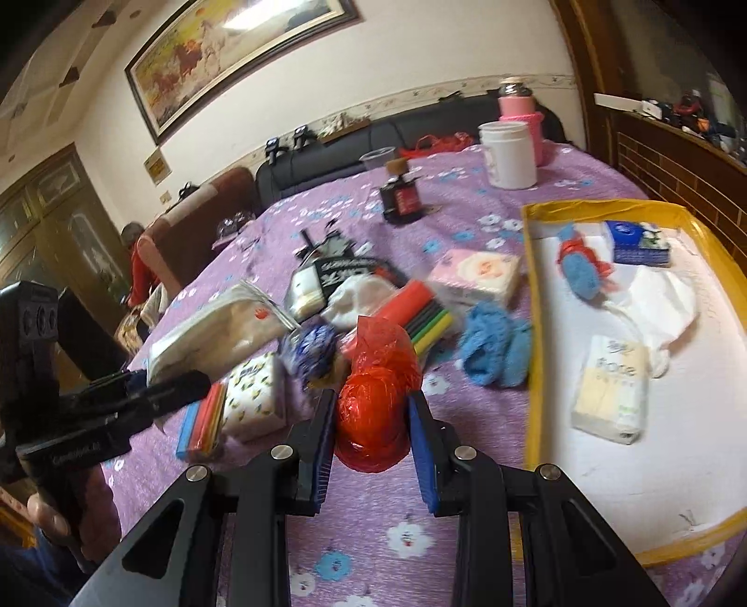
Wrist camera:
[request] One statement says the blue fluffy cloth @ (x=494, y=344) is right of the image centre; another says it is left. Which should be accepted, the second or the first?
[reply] The first.
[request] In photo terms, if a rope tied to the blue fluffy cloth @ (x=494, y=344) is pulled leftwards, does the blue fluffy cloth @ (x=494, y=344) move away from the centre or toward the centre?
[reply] Toward the centre.
